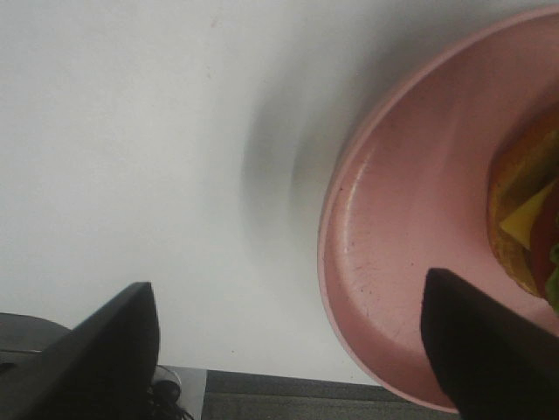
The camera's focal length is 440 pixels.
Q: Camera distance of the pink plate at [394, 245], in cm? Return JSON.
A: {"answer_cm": 22.7}
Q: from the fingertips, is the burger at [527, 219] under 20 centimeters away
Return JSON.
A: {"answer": true}
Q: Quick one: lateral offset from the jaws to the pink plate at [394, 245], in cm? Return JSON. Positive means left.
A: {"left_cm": -6.2}
